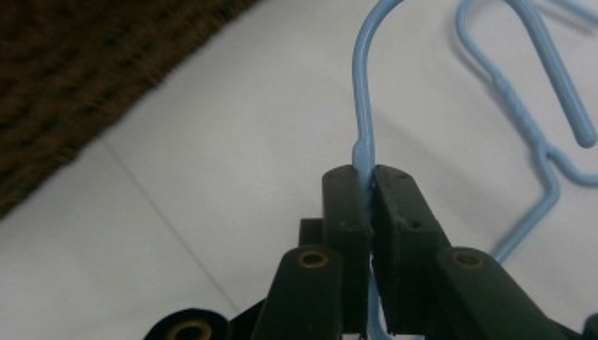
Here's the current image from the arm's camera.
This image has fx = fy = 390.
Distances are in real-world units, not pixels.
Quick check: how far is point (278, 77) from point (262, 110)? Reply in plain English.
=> approx 1.9 cm
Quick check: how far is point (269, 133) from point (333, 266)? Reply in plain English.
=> approx 11.6 cm
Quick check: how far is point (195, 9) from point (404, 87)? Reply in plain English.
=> approx 10.2 cm
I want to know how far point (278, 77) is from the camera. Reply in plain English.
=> Point (278, 77) sits about 18.6 cm away.
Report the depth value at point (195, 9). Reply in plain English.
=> 18.2 cm, roughly.
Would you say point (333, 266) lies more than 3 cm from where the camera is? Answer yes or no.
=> yes
